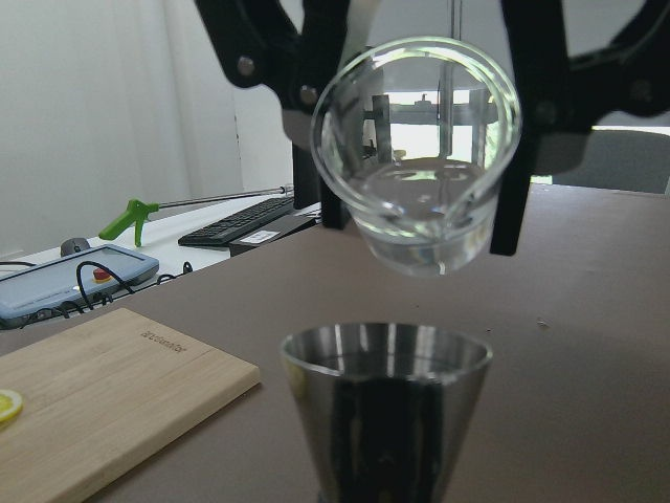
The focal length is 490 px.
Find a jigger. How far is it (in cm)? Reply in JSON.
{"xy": [387, 392], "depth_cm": 8.8}
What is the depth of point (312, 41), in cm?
14.1
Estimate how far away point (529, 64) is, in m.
0.129
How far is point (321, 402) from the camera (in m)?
0.093
